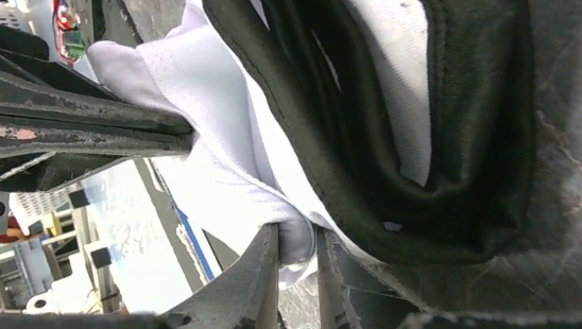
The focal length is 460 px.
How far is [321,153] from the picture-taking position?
97 mm

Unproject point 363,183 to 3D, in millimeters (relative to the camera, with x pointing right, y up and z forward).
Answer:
(16, -4, 99)

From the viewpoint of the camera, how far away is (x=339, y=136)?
10.2cm

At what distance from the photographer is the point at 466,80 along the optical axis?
8.0 cm

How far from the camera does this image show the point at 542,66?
0.08m

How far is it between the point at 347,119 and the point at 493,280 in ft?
0.16

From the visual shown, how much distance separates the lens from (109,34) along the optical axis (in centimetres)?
32.7

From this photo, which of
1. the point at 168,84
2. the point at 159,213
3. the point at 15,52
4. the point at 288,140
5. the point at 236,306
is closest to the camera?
the point at 236,306

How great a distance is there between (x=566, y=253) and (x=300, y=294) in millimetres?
118

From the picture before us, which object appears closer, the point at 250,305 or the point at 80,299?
the point at 250,305

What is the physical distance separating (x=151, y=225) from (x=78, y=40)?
16.4 cm

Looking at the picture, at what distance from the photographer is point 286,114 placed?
0.10 m

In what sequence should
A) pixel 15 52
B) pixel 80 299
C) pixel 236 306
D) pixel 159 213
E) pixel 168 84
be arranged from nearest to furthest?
1. pixel 236 306
2. pixel 168 84
3. pixel 15 52
4. pixel 159 213
5. pixel 80 299

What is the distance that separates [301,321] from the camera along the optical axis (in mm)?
193

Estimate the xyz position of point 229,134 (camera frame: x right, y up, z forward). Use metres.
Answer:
(-0.018, 0.009, 0.136)

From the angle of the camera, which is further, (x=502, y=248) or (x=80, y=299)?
(x=80, y=299)

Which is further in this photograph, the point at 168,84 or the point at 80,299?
the point at 80,299

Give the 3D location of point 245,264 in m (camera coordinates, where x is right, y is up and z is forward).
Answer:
(-0.010, -0.023, 0.106)

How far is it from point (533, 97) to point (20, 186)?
17.2cm

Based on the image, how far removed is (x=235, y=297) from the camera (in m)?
0.09

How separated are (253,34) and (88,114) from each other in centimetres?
5.9

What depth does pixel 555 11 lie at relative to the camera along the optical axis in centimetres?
7.5

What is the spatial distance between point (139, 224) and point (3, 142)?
1.004ft
